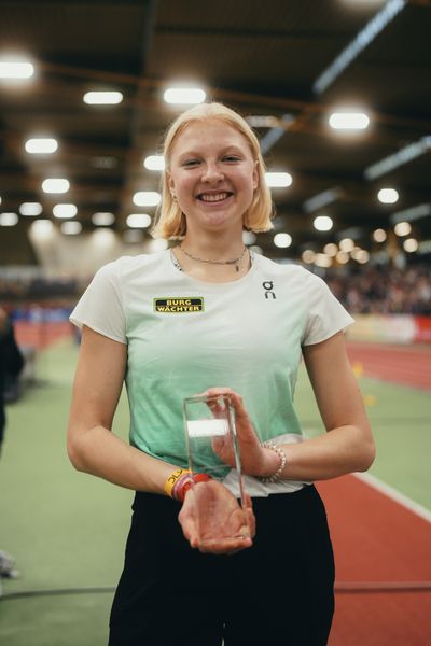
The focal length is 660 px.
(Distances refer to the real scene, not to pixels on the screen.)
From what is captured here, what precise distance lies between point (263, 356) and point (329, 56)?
11761mm

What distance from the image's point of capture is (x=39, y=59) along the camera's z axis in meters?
11.8

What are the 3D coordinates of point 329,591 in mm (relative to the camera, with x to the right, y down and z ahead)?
(266, 629, 1538)

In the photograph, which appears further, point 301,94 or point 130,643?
point 301,94

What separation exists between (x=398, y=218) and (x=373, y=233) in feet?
16.9

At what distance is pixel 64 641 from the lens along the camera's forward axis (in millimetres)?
3346

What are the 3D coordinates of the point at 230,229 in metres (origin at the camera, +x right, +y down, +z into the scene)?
(0.04, -0.23, 1.62)

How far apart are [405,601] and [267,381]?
2809 millimetres

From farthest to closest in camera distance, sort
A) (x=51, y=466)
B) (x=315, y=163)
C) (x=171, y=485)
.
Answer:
1. (x=315, y=163)
2. (x=51, y=466)
3. (x=171, y=485)

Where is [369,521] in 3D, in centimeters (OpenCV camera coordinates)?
(116, 150, 495)

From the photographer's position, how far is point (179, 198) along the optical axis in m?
1.58

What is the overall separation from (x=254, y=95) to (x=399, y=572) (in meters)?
11.4

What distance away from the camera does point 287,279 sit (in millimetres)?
1601

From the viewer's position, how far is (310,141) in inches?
727

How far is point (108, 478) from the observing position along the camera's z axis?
1.42 meters

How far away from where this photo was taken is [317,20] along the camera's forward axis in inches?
403

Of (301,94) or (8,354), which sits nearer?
(8,354)

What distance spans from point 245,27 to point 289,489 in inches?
403

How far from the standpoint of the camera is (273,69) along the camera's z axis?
12.6 meters

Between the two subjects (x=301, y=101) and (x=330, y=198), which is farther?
(x=330, y=198)

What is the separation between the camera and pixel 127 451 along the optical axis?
1392mm

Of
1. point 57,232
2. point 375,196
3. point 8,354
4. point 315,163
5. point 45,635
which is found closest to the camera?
point 45,635

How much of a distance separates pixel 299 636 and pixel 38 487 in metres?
4.88
